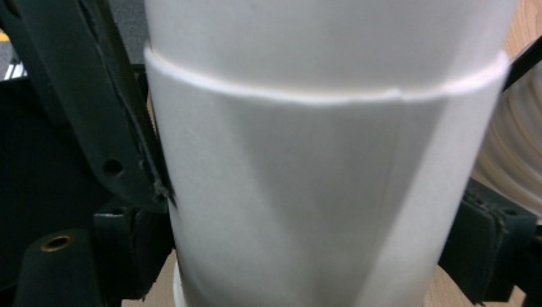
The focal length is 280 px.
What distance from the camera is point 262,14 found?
38 millimetres

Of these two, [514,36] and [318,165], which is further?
[514,36]

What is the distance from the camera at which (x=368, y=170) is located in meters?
0.046

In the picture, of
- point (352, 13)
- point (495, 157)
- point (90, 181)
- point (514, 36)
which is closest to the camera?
point (352, 13)

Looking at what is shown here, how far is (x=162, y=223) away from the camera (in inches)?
3.05

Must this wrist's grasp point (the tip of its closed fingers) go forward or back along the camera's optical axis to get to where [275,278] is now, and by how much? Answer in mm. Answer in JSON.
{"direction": "back", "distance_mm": 54}

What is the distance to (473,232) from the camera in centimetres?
6.5

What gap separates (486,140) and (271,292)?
0.445ft

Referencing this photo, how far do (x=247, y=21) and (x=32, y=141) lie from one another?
0.801 feet

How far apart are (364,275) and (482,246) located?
0.029 metres

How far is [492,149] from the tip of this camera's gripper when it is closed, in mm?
101

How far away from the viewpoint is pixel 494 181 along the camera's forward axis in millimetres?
139

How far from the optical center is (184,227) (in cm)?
6.2

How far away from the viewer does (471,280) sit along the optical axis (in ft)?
0.225

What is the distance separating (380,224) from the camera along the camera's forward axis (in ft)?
0.173

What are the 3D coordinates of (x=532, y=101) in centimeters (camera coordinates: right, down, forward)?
(10.5, -2.1, 11.1)

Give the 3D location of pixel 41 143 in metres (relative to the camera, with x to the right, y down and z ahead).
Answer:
(-0.173, -0.007, 0.209)

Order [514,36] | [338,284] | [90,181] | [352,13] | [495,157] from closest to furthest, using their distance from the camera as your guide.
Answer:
[352,13] → [338,284] → [495,157] → [90,181] → [514,36]

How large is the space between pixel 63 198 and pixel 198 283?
0.184 m

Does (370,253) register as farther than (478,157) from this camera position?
No

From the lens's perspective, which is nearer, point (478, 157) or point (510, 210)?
point (510, 210)

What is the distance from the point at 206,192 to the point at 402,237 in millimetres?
40

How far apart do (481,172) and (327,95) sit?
0.476 feet

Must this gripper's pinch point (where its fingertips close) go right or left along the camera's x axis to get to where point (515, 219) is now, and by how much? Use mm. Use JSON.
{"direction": "right", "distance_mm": 42}

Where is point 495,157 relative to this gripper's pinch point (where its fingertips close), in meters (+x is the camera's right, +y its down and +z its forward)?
(0.100, -0.004, 0.021)

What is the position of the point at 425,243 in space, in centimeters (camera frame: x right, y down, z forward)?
(3.4, 2.0, 6.0)

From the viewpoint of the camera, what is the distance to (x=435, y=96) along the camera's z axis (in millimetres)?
42
